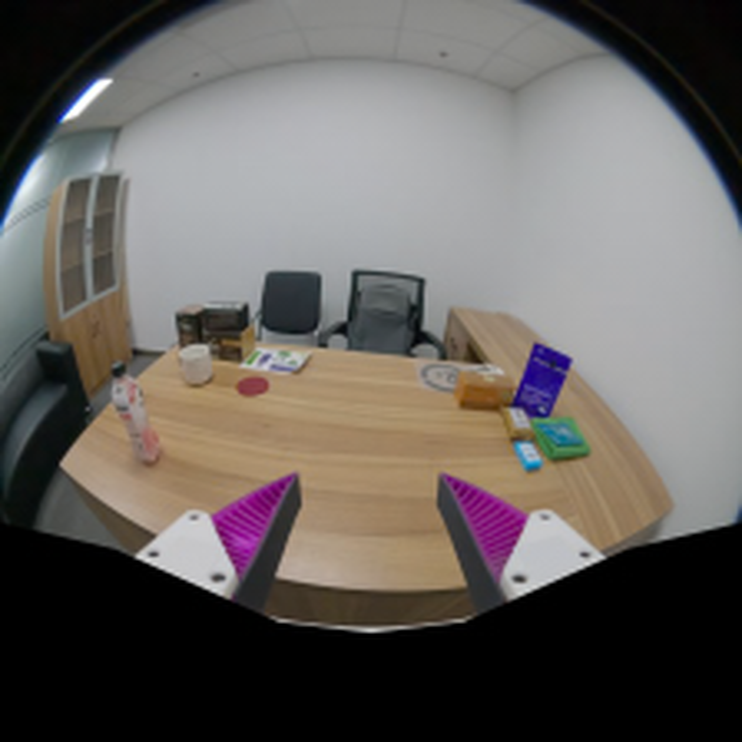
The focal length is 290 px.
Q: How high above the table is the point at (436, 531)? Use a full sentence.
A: Relative to the table, the height of the point at (436, 531) is 0.0 centimetres.
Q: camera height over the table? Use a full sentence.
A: The lens's height over the table is 41.1 centimetres.
